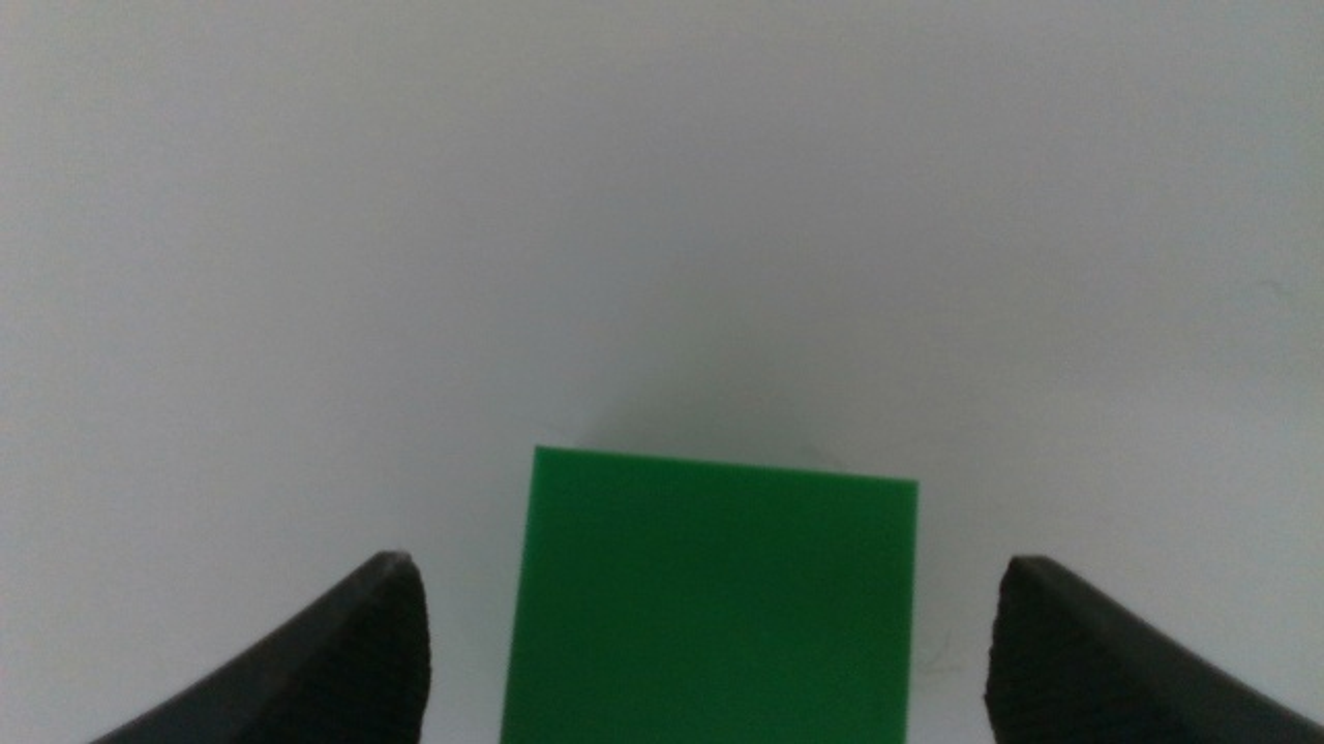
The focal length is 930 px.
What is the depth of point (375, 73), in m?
0.168
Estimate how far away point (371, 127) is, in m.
0.167
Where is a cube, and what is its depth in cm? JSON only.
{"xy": [714, 600], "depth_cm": 12.2}
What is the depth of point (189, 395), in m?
0.161
